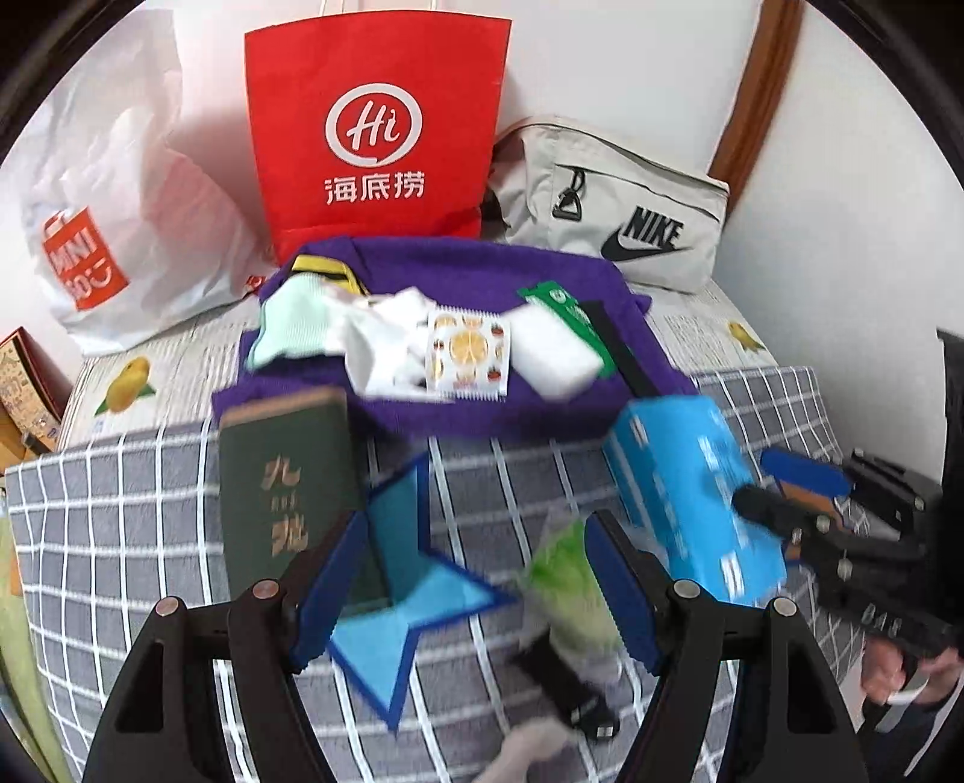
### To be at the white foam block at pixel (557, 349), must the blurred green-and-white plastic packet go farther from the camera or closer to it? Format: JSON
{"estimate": "farther"}

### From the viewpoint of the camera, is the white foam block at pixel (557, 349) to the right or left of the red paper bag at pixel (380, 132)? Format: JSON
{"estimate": "right"}

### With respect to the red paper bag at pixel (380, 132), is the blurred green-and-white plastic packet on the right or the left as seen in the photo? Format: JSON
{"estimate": "right"}

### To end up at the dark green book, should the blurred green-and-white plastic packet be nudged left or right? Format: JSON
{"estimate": "left"}

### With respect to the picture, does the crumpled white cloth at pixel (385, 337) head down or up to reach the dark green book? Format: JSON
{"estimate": "down"}

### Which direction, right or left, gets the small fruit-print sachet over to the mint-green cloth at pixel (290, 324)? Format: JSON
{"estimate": "left"}

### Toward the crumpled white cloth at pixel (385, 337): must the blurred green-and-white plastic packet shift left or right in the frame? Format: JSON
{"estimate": "left"}

